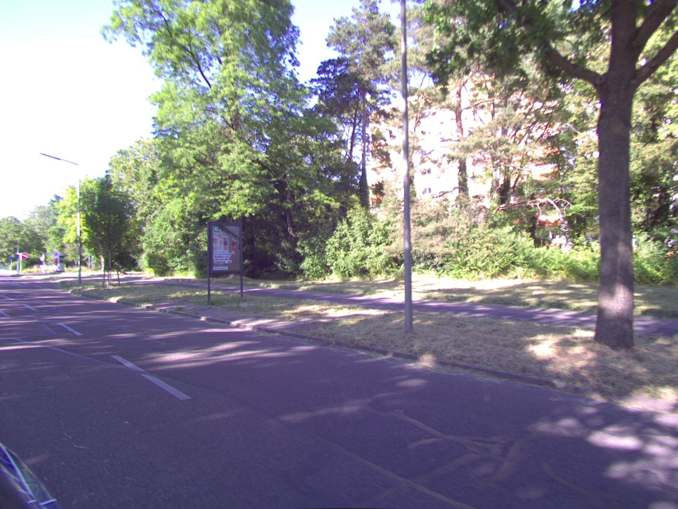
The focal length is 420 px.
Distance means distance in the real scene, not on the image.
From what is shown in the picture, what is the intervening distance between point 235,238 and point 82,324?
6.81 meters

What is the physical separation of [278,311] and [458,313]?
5348 mm

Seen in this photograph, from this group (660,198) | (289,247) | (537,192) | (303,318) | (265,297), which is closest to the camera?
(303,318)

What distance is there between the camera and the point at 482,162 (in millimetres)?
20292

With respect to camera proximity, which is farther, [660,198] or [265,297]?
[660,198]

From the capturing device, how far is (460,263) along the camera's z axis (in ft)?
68.2

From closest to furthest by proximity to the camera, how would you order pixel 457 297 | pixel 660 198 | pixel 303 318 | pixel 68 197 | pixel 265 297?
pixel 303 318, pixel 457 297, pixel 265 297, pixel 660 198, pixel 68 197

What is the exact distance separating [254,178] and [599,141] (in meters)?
20.5

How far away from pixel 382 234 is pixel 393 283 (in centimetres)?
397

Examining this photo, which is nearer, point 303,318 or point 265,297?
point 303,318

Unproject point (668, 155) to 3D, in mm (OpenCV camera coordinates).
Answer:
(13897, -4067, 17479)

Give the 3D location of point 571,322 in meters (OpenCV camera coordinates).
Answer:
(5.38, 1.52, 9.63)

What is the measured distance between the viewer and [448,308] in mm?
12891

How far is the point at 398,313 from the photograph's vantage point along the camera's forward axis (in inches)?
441

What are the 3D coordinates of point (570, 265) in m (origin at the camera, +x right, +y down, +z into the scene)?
(11.32, 0.54, 20.37)

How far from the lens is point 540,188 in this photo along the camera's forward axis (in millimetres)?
25319

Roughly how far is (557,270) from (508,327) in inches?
563

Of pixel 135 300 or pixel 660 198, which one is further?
pixel 660 198

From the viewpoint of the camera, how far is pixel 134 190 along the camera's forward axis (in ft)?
204

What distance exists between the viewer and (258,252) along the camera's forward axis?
114ft

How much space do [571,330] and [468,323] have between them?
1.91 meters

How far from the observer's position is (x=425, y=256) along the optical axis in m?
23.1

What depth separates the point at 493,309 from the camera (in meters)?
12.1
